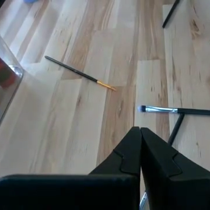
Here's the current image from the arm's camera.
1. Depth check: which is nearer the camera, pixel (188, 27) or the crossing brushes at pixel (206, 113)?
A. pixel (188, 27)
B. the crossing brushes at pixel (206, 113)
B. the crossing brushes at pixel (206, 113)
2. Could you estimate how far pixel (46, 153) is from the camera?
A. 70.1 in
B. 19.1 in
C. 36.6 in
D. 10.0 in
D. 10.0 in
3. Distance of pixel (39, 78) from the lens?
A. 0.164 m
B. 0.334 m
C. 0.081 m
B. 0.334 m
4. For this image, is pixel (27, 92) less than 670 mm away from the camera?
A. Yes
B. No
A. Yes
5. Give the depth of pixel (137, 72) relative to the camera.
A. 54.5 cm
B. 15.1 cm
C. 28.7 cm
C. 28.7 cm
